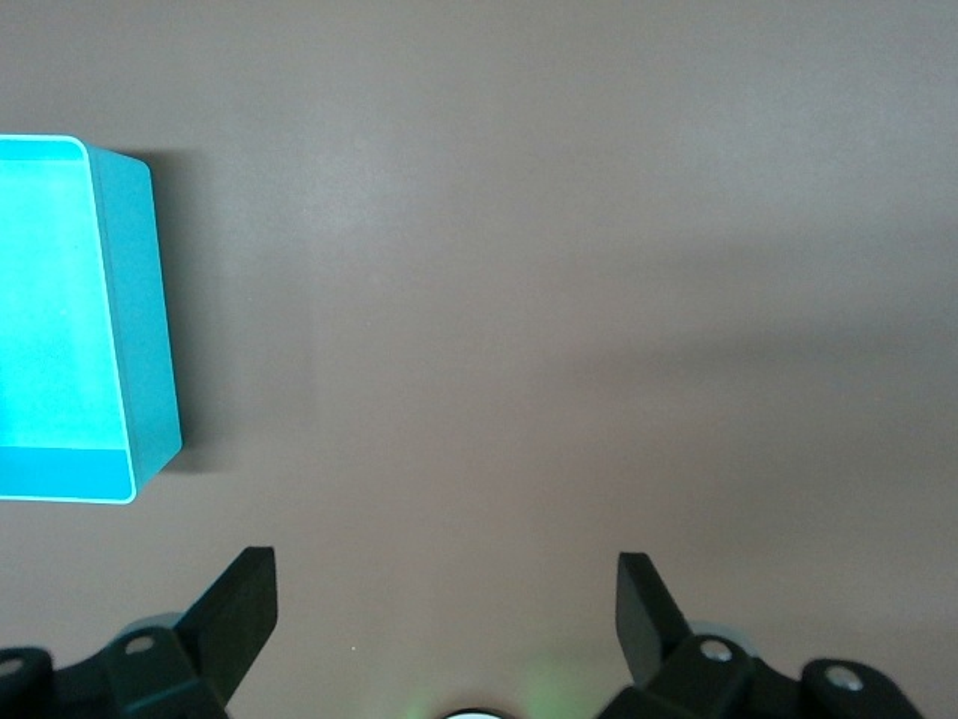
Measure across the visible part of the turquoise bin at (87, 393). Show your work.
True size ≈ 31.9 cm
Opposite edges: (90, 146), (90, 501)
Apparent size = 501 - 146 = 355 px
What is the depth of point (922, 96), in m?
0.516
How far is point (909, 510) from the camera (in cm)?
61.3
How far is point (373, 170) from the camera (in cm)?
55.0
